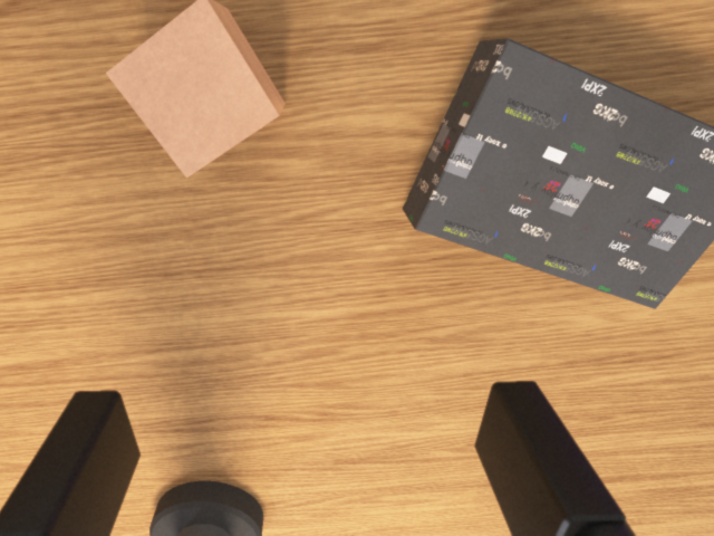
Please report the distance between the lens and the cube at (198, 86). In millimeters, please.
I'd say 149 mm.
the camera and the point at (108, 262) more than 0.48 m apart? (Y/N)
N.
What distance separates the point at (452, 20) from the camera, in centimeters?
The point at (452, 20) sits about 19.1 cm away.
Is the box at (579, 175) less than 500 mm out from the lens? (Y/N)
Y.
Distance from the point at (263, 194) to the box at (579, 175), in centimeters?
Around 15.1 cm.
